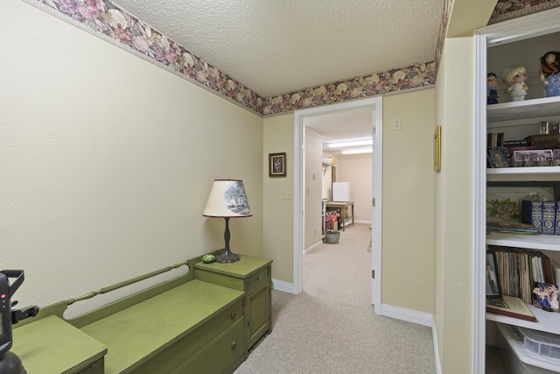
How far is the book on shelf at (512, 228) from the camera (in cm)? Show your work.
Endpoints: (486, 226), (537, 229)
Physical size ≈ 30.9 cm
Size in pixels = sqrt((537 - 486)^2 + (229 - 226)^2) = 51 px
Focal length ≈ 230 px
Depth = focal length * physical size / size in pixels = 230 * 30.9 / 51 = 139.4 cm
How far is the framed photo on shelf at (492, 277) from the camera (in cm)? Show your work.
Endpoints: (490, 252), (493, 298)
Physical size ≈ 26.2 cm
Size in pixels = sqrt((493 - 490)^2 + (298 - 252)^2) = 46 px
Depth = focal length * physical size / size in pixels = 230 * 26.2 / 46 = 131.0 cm
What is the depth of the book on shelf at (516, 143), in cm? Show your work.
Endpoints: (503, 144), (527, 142)
Physical size ≈ 14.8 cm
Size in pixels = sqrt((527 - 503)^2 + (144 - 142)^2) = 24 px
Depth = focal length * physical size / size in pixels = 230 * 14.8 / 24 = 141.8 cm
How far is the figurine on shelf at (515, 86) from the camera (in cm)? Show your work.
Endpoints: (516, 66), (516, 101)
Physical size ≈ 19.8 cm
Size in pixels = 101 - 66 = 35 px
Depth = focal length * physical size / size in pixels = 230 * 19.8 / 35 = 130.1 cm
